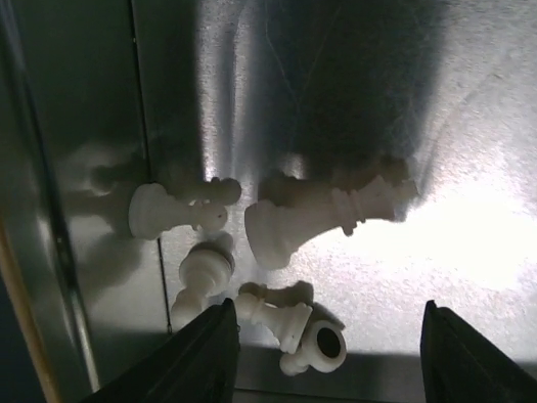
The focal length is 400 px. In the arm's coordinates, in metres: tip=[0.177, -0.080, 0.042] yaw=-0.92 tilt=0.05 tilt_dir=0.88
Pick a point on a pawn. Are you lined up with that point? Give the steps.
Pawn: pixel (155, 211)
Spot straight below the gripper: (333, 250)
Offset right in the picture ≈ -0.048 m
Offset up in the picture ≈ 0.020 m
Picture right, in the arm's axes = (cos(yaw), sin(yaw)) = (cos(-0.92), sin(-0.92)) = (0.606, -0.796)
Picture up, in the arm's axes = (-sin(yaw), cos(yaw)) = (0.796, 0.606)
Move = offset right · picture right + offset up · picture up = -0.048 · (0.606, -0.796) + 0.020 · (0.796, 0.606) = (-0.013, 0.050) m
New position = tip + move = (0.177, -0.080) + (-0.013, 0.050) = (0.164, -0.030) m
Length of the move = √((-0.013)² + 0.050²) = 0.052 m
Lined up (within 0.02 m)? 0.052 ≥ 0.02, so no
